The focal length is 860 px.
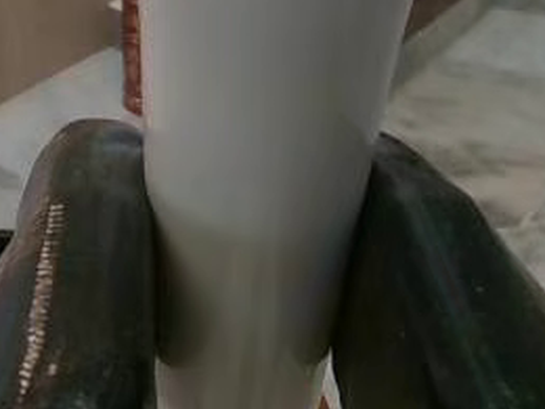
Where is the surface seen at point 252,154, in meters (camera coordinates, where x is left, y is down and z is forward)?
(0.002, -0.004, 0.070)

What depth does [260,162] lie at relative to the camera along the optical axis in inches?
2.77

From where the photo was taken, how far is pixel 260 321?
0.277 ft

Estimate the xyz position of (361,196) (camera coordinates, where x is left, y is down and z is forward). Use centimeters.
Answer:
(-0.8, -0.1, 8.0)

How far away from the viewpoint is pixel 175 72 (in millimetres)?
68

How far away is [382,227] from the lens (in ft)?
0.258

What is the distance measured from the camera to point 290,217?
0.075 metres

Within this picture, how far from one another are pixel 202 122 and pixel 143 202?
0.012 m

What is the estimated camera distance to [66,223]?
0.070 m

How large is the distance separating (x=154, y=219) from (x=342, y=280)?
0.78 inches

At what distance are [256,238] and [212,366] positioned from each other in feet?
0.065

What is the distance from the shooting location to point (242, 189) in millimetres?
72

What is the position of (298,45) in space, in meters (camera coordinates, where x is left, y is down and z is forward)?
(-0.002, -0.012, 0.063)

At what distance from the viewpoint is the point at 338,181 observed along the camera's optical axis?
75 millimetres

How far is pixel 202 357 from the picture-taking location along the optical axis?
89mm
